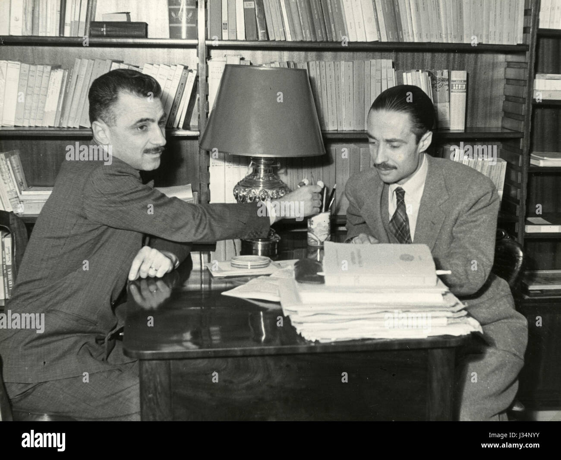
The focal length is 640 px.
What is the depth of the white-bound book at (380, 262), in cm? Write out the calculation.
Edges: (322, 263), (435, 267)
Physical size ≈ 22.4 cm
Apparent size = √((435 - 322)² + (267 - 263)²) = 113 px
Distance from the camera = focal length · physical size / apparent size = 640 · 22.4 / 113 = 126.9 cm
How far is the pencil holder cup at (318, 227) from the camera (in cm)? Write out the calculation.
Edges: (319, 213), (319, 247)
Physical size ≈ 10.8 cm
Apparent size = 247 - 213 = 34 px
Distance from the camera = focal length · physical size / apparent size = 640 · 10.8 / 34 = 203.3 cm
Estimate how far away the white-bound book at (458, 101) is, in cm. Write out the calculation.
Edges: (458, 70), (458, 131)
Physical size ≈ 25.8 cm
Apparent size = 131 - 70 = 61 px
Distance from the camera = focal length · physical size / apparent size = 640 · 25.8 / 61 = 270.7 cm
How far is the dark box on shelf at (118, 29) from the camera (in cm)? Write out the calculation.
Edges: (89, 29), (147, 29)
Physical size ≈ 22.9 cm
Apparent size = 147 - 89 = 58 px
Distance from the camera = focal length · physical size / apparent size = 640 · 22.9 / 58 = 252.7 cm
